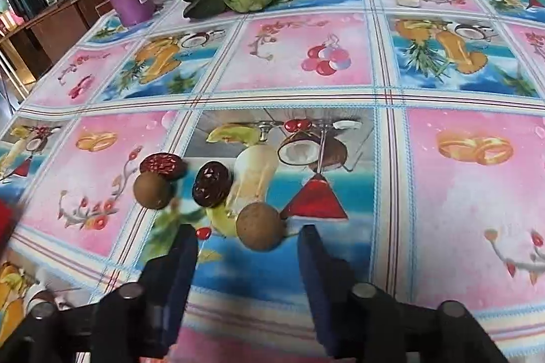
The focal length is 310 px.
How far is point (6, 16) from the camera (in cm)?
124.9
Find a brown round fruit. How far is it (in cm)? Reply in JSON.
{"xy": [260, 225], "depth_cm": 13.5}
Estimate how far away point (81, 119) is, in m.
0.280
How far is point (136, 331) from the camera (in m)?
0.065
